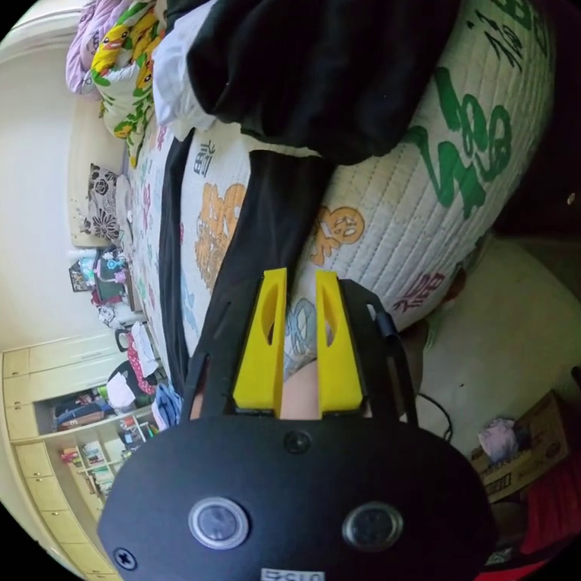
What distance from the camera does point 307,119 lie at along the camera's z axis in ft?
0.26

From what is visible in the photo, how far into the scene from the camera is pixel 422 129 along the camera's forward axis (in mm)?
88

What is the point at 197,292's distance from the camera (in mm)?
333

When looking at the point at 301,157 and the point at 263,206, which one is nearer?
the point at 301,157

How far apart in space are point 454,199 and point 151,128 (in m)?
0.94

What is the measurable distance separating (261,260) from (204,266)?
0.14m

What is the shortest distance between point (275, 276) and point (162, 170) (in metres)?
0.52

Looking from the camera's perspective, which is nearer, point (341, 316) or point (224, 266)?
point (341, 316)

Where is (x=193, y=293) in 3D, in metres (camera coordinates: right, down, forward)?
(-0.166, 0.007, 0.348)

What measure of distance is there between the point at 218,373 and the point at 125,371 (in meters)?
2.12

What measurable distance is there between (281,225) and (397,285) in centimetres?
9.9

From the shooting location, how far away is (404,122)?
74 mm

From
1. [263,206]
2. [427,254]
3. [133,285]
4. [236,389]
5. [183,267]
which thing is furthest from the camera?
[133,285]

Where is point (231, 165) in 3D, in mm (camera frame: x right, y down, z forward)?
(-67, -137, 209)

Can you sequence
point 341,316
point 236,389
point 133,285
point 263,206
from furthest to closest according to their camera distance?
point 133,285 > point 263,206 > point 341,316 > point 236,389

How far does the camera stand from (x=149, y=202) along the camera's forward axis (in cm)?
54.3

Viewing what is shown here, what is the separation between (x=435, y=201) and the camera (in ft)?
0.35

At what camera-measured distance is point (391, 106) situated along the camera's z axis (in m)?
0.07

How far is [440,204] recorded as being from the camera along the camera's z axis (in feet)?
0.35

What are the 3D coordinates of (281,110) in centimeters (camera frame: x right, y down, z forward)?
(-0.6, -9.0, 8.4)

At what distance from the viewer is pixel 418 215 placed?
0.374 ft

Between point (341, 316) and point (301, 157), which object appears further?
point (301, 157)

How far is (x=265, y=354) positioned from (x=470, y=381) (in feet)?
1.97
